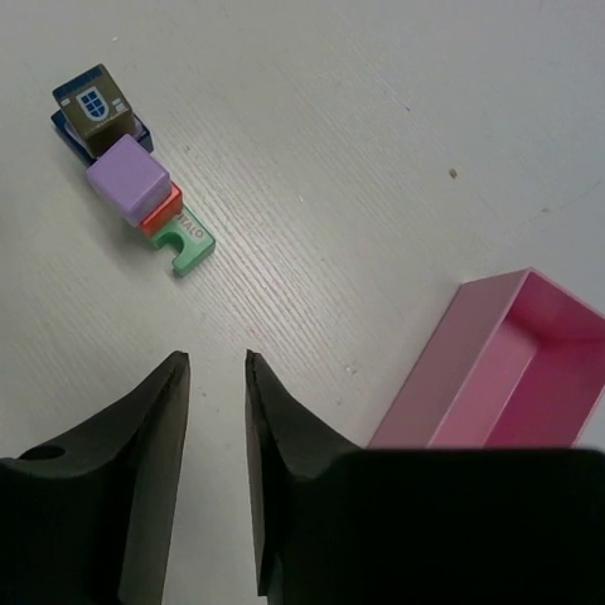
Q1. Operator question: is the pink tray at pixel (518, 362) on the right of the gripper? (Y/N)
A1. Y

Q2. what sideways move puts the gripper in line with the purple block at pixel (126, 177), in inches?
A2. left 1.9 inches

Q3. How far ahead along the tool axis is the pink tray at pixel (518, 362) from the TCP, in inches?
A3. 4.2 inches

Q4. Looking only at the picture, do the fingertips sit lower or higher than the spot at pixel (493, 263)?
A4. lower

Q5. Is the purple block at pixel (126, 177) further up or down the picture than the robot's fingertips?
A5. up

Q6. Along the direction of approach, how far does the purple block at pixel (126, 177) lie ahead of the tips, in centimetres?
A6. 11.9 centimetres

